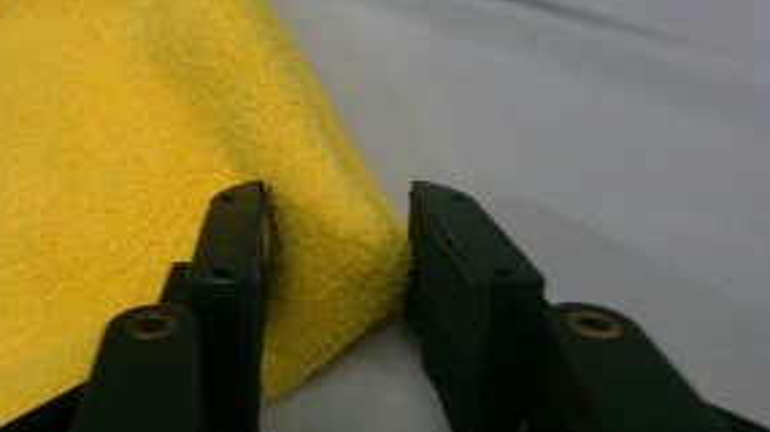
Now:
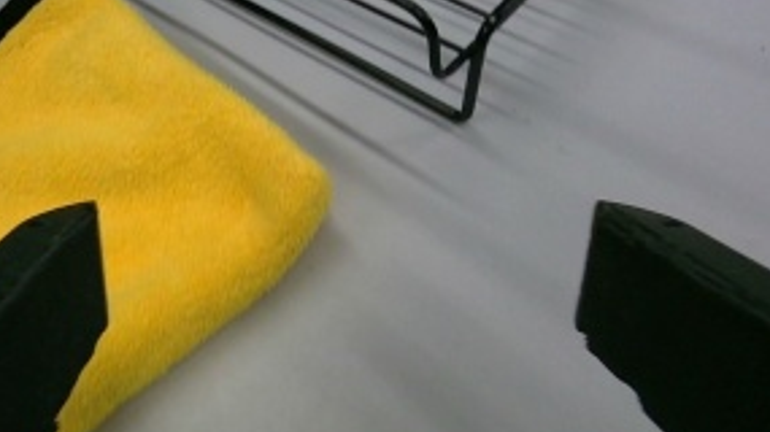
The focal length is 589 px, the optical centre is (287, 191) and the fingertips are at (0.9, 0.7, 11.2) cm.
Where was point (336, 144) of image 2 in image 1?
[479, 10]
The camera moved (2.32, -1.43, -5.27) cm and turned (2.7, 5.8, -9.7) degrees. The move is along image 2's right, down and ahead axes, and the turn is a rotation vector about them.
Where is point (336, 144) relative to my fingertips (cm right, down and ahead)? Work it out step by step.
In image 1: (479, 10)
Lens distortion: small
Without the rotation = (479, 10) rotated by (-2.7, -5.8, 9.7) degrees = (437, 73)
Disparity in x = 437 - 336 = 101 px
Pixels from centre = 437 - 287 = 150 px
Depth = (focal length * move right - pixels from centre * move ahead) / disparity = (589 * 2.32 - 150 * (-5.27)) / 101 = (1366.48 - (-790.5)) / 101 = 2156.98 / 101 = 21.4 cm
Right of the camera = (x - centre x) * depth / focal length = (336 - 287) * 21.4 / 589 = 1.8 cm
Down from the camera = (y - centre y) * depth / focal length = (144 - 191) * 21.4 / 589 = -1.7 cm
From the fingertips = (right, down, depth) - fingertips = (1.8, -1.7, 21.4) - (0.9, 0.7, 11.2) = (0.9, -2.4, 10.2) cm
Between the fingers? no
